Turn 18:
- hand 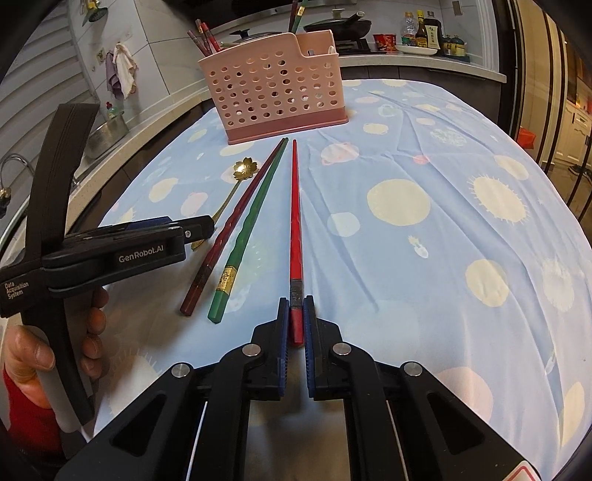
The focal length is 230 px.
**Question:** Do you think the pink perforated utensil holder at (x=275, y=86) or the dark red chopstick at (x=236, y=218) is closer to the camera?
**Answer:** dark red chopstick

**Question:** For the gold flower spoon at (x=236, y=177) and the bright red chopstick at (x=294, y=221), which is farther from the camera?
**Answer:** gold flower spoon

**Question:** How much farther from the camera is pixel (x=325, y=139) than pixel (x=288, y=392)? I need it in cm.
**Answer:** 15.6

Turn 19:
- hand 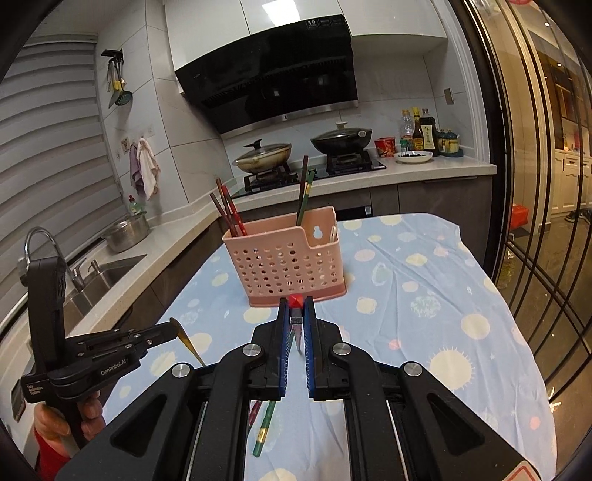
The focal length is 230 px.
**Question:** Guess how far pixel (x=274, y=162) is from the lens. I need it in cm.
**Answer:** 110.7

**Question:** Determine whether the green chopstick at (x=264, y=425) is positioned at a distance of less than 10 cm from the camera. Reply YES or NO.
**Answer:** NO

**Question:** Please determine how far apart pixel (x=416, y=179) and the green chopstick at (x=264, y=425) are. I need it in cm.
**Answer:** 93.1

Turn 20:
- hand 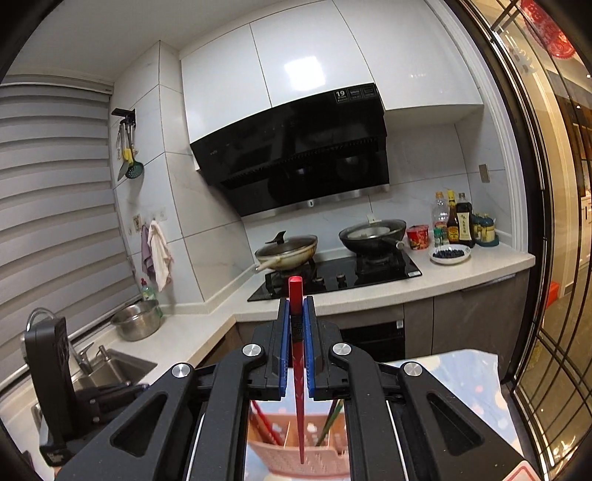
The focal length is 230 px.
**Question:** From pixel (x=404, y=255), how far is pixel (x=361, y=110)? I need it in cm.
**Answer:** 69.5

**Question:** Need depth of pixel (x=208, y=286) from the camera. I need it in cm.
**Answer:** 100.9

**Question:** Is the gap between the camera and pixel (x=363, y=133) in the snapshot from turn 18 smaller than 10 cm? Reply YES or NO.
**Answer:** NO

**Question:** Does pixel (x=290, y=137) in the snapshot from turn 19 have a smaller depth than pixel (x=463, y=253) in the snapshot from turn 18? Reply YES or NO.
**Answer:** NO

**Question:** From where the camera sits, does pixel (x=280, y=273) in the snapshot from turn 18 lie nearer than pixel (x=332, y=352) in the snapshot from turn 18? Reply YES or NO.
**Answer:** NO

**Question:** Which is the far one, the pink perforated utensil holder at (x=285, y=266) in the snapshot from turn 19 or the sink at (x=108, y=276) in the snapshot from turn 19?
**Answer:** sink

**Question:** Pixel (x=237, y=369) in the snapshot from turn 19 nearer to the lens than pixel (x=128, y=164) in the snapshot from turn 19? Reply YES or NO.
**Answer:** YES

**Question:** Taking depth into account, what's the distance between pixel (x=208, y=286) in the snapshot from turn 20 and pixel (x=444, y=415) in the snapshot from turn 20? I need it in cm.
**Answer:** 107.5

